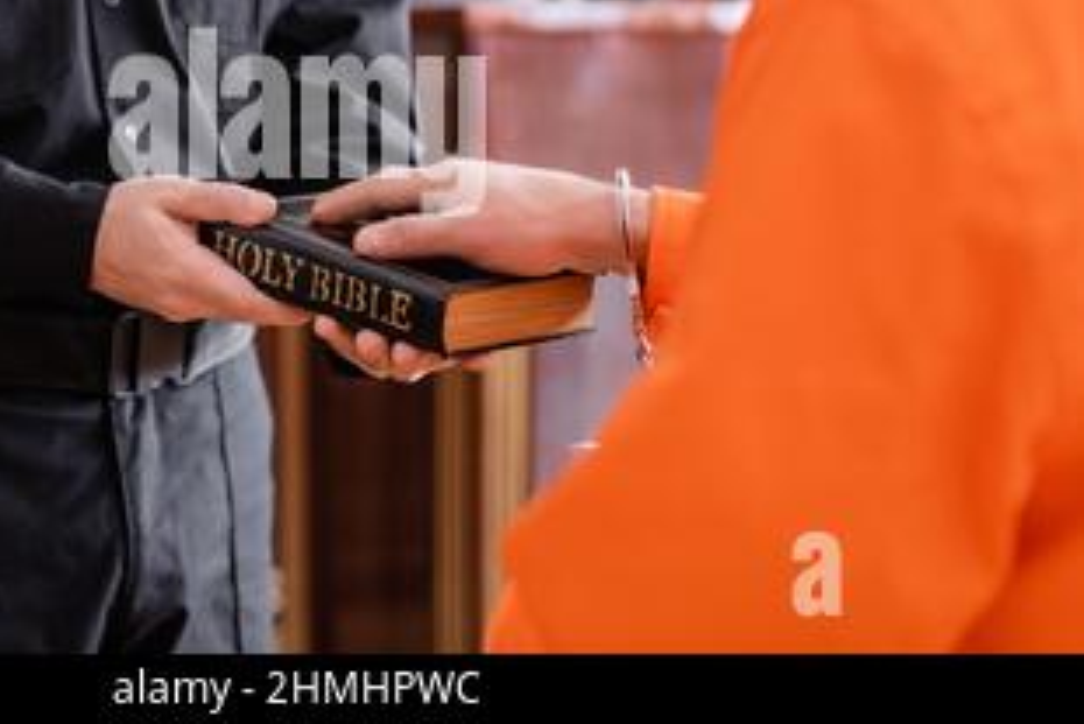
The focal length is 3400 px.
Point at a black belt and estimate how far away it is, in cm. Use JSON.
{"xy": [47, 351], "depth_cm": 228.7}
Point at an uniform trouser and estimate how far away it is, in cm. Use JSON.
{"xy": [8, 522], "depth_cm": 228.7}
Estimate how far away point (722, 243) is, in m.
1.58
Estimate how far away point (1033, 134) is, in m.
1.52
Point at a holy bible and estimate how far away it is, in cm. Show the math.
Position in the image: (400, 288)
Endpoints: (201, 239), (589, 330)
Size in the image = sqrt((589 - 201)^2 + (330 - 239)^2) = 399 px
Real size ≈ 24.9 cm
Distance from the camera = focal length * real size / size in the image = 3400 * 24.9 / 399 = 212.2 cm
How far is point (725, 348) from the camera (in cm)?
157.5
